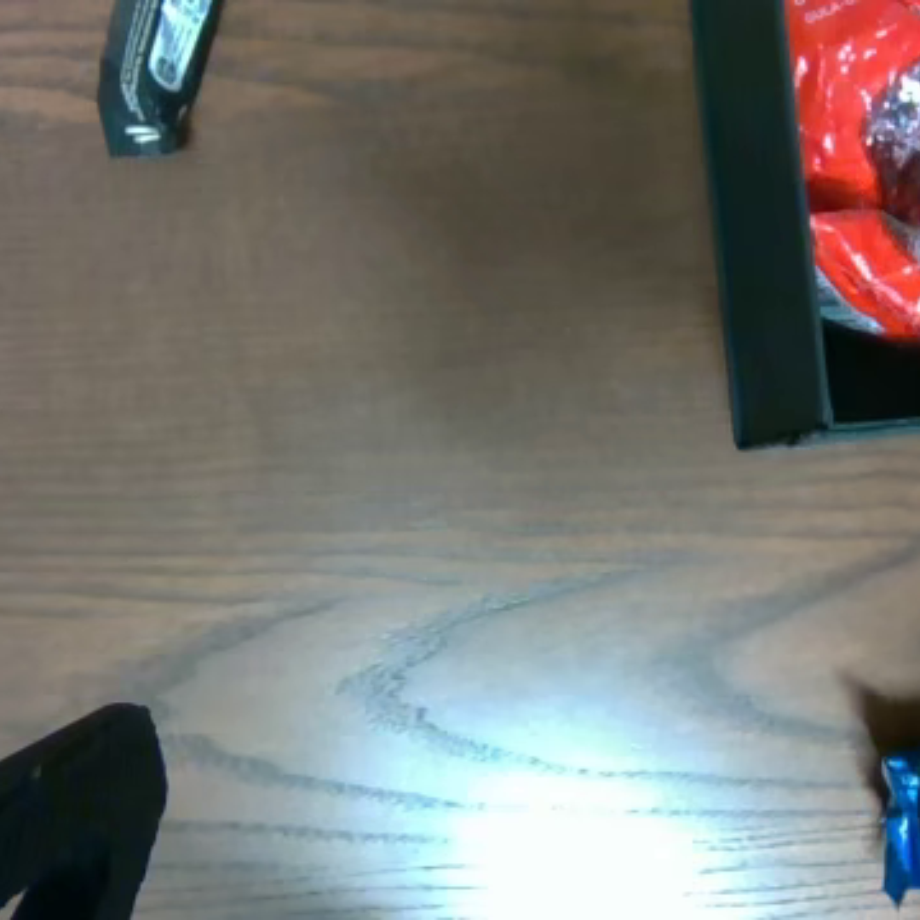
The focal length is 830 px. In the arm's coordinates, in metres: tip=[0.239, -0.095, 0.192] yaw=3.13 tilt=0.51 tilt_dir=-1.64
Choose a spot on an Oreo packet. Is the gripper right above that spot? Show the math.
Oreo packet: pixel (157, 49)
Spot straight below the gripper: (511, 587)
Error right in the image ≈ -0.123 m
Error up in the image ≈ 0.183 m
Image right, in the arm's axes = (cos(yaw), sin(yaw)) = (cos(3.13), sin(3.13)) = (-1.000, 0.012)
Image up, in the arm's axes = (-sin(yaw), cos(yaw)) = (-0.012, -1.000)
Move = error right × image right + error up × image up = -0.123 × (-1.000, 0.012) + 0.183 × (-0.012, -1.000) = (0.121, -0.184) m
Target = tip + move = (0.239, -0.095) + (0.121, -0.184) = (0.360, -0.279) m
Distance to move = √(0.121² + (-0.184)²) = 0.220 m
Lined up (within 0.02 m)? 0.220 ≥ 0.02, so no
